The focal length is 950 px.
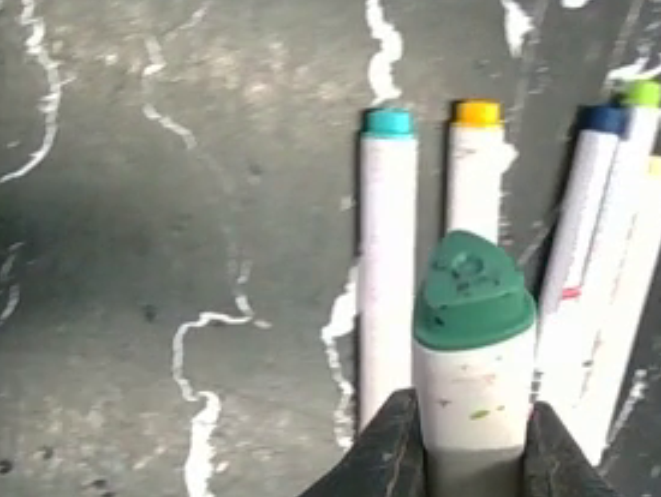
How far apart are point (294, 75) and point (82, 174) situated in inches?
2.09

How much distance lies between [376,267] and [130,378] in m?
0.064

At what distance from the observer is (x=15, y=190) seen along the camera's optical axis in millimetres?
215

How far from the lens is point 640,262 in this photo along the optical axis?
26.3cm

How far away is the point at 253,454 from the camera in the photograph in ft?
0.796

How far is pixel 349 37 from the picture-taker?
0.767ft

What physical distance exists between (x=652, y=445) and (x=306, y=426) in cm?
11.8

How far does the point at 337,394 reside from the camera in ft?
0.814

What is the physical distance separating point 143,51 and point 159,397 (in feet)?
0.262

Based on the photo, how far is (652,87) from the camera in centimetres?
25.7

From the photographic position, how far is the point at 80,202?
219mm

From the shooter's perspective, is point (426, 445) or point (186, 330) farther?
point (186, 330)

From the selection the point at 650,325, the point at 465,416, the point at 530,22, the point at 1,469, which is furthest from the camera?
the point at 650,325

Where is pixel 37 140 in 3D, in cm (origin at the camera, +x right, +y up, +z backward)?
(-6.1, 2.3, -21.4)

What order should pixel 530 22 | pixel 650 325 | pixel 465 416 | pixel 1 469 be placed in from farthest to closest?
pixel 650 325 > pixel 530 22 > pixel 1 469 > pixel 465 416

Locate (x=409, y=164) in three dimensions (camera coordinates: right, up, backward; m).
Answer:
(0.020, 0.021, -0.234)

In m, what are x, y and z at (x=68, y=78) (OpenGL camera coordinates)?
(-0.055, 0.036, -0.214)

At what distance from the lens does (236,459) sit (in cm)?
24.1

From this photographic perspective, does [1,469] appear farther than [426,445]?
Yes

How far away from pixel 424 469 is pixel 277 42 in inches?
5.44

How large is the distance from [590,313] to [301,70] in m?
0.104

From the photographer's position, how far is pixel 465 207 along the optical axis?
0.799ft

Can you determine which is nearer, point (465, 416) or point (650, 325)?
point (465, 416)
